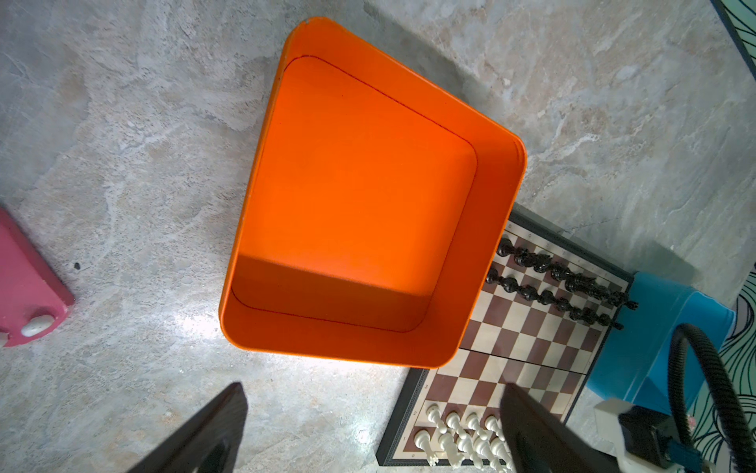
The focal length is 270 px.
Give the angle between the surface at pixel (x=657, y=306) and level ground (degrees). 83
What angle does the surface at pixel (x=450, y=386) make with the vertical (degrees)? 89
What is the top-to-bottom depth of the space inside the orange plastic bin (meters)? 0.05
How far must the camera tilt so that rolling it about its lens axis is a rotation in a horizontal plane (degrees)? 24
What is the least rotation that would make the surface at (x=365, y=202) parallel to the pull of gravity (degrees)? 89
